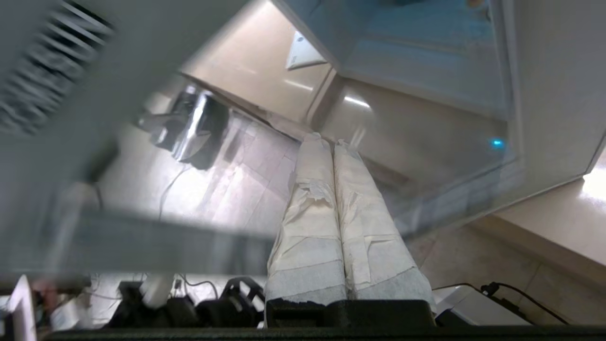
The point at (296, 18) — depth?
43.2 centimeters.

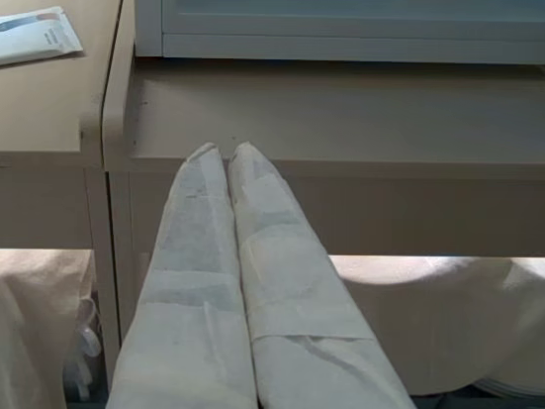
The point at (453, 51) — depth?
54.9 centimeters.

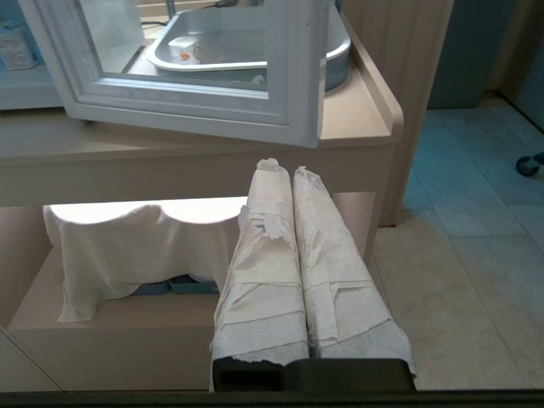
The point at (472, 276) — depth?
137.4 centimeters.

